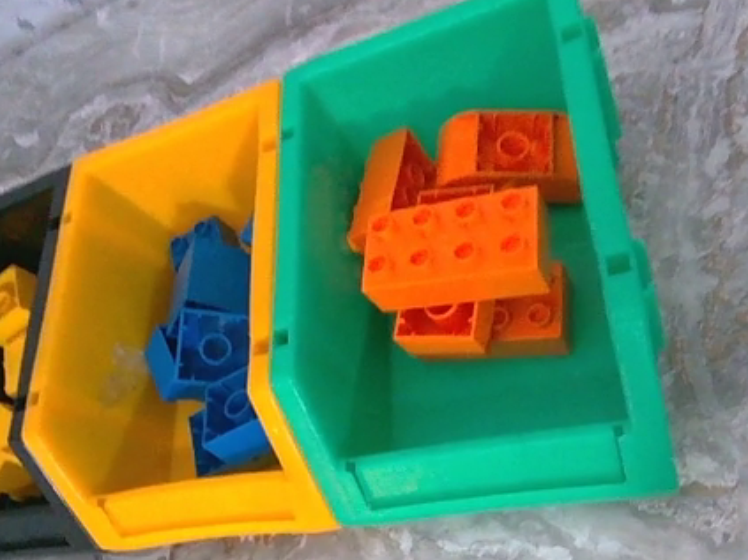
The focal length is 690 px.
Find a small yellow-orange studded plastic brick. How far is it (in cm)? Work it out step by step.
Pixel: (465, 249)
Endpoints: (449, 202), (460, 301)
Size in the image = √((460 - 449)² + (301 - 202)²) = 100 px
True size ≈ 3.4 cm
Depth = focal length × true size / size in the image = 690 × 3.4 / 100 = 23.5 cm
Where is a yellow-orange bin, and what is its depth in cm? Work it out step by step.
Pixel: (112, 447)
Endpoints: (135, 136), (186, 539)
Size in the image = √((186 - 135)² + (539 - 136)²) = 406 px
True size ≈ 18.2 cm
Depth = focal length × true size / size in the image = 690 × 18.2 / 406 = 30.9 cm
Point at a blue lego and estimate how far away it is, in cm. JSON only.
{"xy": [213, 272], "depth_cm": 31.7}
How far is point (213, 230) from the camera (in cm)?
35.6
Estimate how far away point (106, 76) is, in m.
0.495
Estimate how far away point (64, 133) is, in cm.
49.5
